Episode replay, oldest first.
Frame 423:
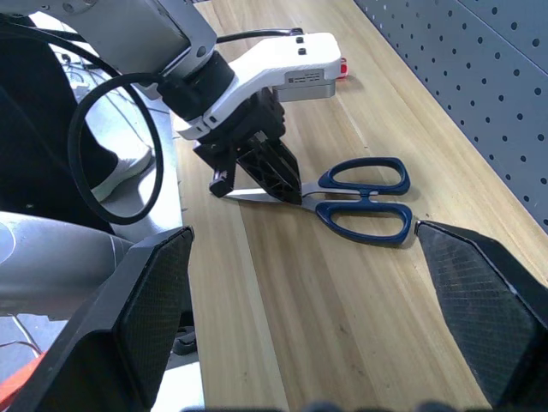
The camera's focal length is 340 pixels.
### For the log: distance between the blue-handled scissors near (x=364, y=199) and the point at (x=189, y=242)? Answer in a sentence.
The 3D distance between the blue-handled scissors near (x=364, y=199) and the point at (x=189, y=242) comes to 21.8 cm.

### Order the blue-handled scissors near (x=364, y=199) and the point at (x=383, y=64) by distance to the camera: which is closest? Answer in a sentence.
Of the blue-handled scissors near (x=364, y=199) and the point at (x=383, y=64), the one in front from the camera's view is the blue-handled scissors near (x=364, y=199).

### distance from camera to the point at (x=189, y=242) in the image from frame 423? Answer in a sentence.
The point at (x=189, y=242) in the image from frame 423 appears at a camera distance of 10.3 cm.

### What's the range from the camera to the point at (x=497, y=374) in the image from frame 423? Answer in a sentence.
The scene depth at the point at (x=497, y=374) in the image from frame 423 is 6.8 cm.

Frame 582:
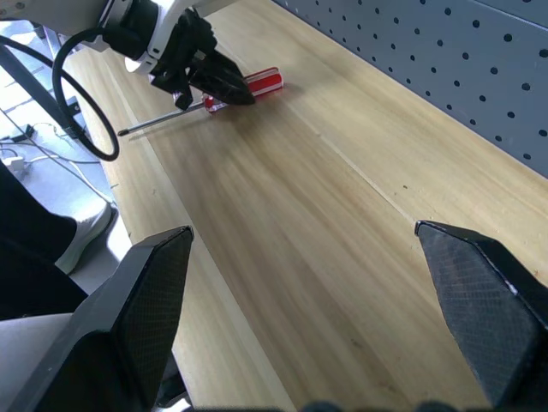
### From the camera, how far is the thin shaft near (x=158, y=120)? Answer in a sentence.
Seen from the camera, the thin shaft near (x=158, y=120) lies at a depth of 37.7 cm.

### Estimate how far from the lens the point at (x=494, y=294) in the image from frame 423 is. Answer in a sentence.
The z-distance from the camera to the point at (x=494, y=294) in the image from frame 423 is 6.9 cm.

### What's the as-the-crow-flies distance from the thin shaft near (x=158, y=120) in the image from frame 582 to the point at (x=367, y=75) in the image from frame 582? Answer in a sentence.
The direct distance between the thin shaft near (x=158, y=120) in the image from frame 582 and the point at (x=367, y=75) in the image from frame 582 works out to 23.3 cm.

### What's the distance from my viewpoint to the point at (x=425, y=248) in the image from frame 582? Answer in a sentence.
The depth of the point at (x=425, y=248) in the image from frame 582 is 10.1 cm.

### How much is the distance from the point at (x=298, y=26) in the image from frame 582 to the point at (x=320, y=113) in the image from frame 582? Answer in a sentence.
The straight-line distance between the point at (x=298, y=26) in the image from frame 582 and the point at (x=320, y=113) in the image from frame 582 is 16.5 cm.

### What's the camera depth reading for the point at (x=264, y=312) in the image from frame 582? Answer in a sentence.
The estimated depth of the point at (x=264, y=312) in the image from frame 582 from the camera is 24.2 cm.

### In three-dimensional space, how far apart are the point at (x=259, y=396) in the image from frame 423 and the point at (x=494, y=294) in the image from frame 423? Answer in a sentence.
The 3D distance between the point at (x=259, y=396) in the image from frame 423 and the point at (x=494, y=294) in the image from frame 423 comes to 19.9 cm.

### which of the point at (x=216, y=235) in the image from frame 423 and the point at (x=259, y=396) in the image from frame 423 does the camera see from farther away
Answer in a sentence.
From the camera's viewpoint, the farther of the point at (x=216, y=235) in the image from frame 423 and the point at (x=259, y=396) in the image from frame 423 is the point at (x=216, y=235) in the image from frame 423.

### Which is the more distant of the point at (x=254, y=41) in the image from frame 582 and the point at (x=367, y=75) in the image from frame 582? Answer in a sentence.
Given the point at (x=254, y=41) in the image from frame 582 and the point at (x=367, y=75) in the image from frame 582, the farther one from the lens is the point at (x=254, y=41) in the image from frame 582.

